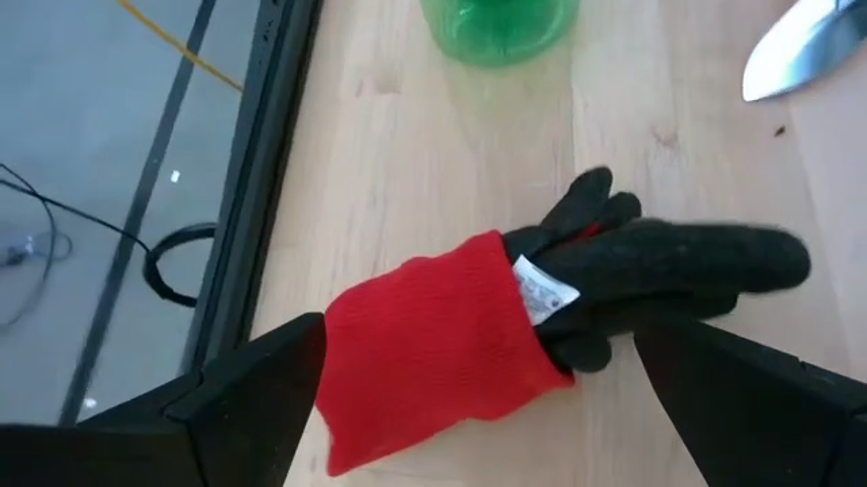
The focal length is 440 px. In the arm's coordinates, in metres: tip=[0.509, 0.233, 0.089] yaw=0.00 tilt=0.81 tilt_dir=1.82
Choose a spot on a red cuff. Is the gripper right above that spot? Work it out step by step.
Red cuff: pixel (438, 360)
Going straight down, the gripper lands at: (492, 344)
Offset right in the image ≈ -0.017 m
Offset up in the image ≈ -0.003 m
Image right, in the arm's axes = (cos(yaw), sin(yaw)) = (cos(0.00), sin(0.00)) = (1.000, 0.000)
Image up, in the arm's axes = (-sin(yaw), cos(yaw)) = (0.000, 1.000)
Move = offset right · image right + offset up · image up = -0.017 · (1.000, 0.000) + (-0.003) · (0.000, 1.000) = (-0.017, -0.003) m
Goal = tip + move = (0.509, 0.233) + (-0.017, -0.003) = (0.492, 0.230) m
Distance to move = √((-0.017)² + (-0.003)²) = 0.017 m
Lined up (within 0.02 m)? 0.017 < 0.02, so yes
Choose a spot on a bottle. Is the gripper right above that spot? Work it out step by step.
Bottle: pixel (492, 33)
Going straight down, the gripper lands at: (492, 344)
Offset right in the image ≈ 0.004 m
Offset up in the image ≈ 0.176 m
Image right, in the arm's axes = (cos(yaw), sin(yaw)) = (cos(0.00), sin(0.00)) = (1.000, 0.000)
Image up, in the arm's axes = (-sin(yaw), cos(yaw)) = (0.000, 1.000)
Move = offset right · image right + offset up · image up = 0.004 · (1.000, 0.000) + 0.176 · (0.000, 1.000) = (0.004, 0.176) m
Goal = tip + move = (0.509, 0.233) + (0.004, 0.176) = (0.513, 0.409) m
Distance to move = √(0.004² + 0.176²) = 0.176 m
Lined up (within 0.02 m)? 0.176 ≥ 0.02, so no
